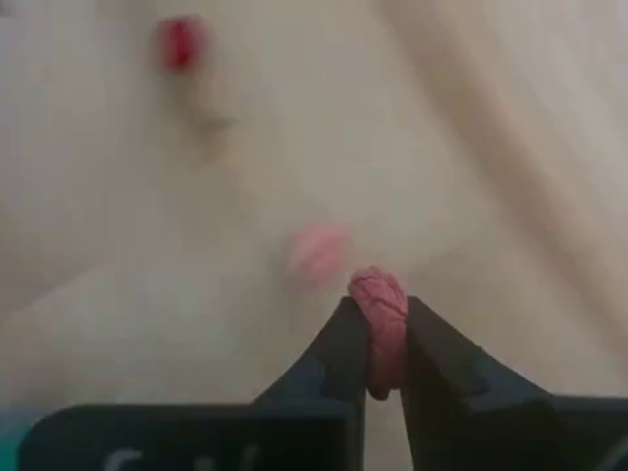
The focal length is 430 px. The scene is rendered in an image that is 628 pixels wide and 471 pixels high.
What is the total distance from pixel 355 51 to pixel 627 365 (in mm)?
224

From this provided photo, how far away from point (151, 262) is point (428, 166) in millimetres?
154

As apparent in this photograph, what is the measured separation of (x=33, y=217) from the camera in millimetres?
229

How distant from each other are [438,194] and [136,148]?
163mm

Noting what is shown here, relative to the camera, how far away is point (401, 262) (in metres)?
0.22

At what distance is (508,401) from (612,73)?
25.0 cm

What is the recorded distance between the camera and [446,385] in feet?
0.21

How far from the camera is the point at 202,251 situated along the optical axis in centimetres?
22.4

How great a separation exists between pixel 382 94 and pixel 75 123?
166 millimetres

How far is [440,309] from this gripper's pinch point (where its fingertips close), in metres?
0.12

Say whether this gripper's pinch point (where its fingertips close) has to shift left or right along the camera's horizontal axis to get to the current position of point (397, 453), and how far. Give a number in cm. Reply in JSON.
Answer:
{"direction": "right", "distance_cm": 2.4}

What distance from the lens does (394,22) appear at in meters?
0.23

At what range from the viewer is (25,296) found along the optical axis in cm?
22.5

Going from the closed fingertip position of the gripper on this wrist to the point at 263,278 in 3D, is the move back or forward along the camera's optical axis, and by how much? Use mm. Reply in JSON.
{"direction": "forward", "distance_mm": 114}

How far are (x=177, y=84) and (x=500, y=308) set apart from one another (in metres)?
0.21

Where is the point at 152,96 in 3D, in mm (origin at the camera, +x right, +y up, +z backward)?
(-86, 75, -233)

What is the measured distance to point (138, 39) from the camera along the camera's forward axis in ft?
0.78

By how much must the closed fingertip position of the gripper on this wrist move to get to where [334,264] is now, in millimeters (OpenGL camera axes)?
(-7, 4, -113)

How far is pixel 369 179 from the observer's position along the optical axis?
0.739ft

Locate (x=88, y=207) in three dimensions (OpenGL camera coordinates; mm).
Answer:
(-117, 15, -229)

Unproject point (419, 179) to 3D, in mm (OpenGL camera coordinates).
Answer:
(57, 30, -224)

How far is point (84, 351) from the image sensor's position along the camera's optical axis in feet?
0.73
